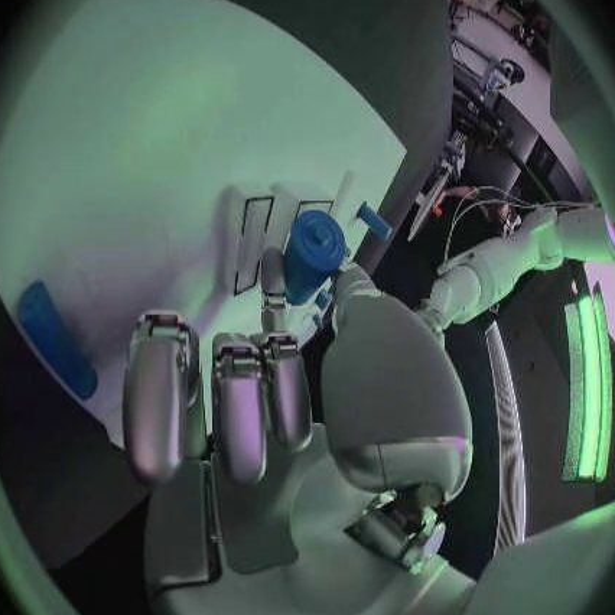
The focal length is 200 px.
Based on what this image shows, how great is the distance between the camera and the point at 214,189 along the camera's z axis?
8.2 cm

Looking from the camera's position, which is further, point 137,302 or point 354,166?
point 354,166

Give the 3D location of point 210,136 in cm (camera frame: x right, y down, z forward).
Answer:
(-4.1, -5.8, 6.4)

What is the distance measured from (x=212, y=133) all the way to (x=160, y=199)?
3.1cm

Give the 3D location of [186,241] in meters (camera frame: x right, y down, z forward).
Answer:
(-0.061, -0.027, 0.085)

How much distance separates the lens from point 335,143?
0.125 metres

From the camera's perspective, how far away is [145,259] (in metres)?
0.070

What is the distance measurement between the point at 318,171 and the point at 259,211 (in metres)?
0.063

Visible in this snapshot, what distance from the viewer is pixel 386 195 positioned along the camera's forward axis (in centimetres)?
29.0

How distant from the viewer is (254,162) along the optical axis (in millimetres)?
89

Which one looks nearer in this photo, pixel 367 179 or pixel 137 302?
pixel 137 302

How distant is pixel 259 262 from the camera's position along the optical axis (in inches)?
4.84

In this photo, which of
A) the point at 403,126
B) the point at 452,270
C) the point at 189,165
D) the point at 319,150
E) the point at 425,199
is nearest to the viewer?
the point at 189,165

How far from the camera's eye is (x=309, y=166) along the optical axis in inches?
4.76

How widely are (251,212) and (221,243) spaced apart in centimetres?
2.6

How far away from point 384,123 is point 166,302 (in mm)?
225

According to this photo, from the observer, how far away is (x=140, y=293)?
0.251 ft
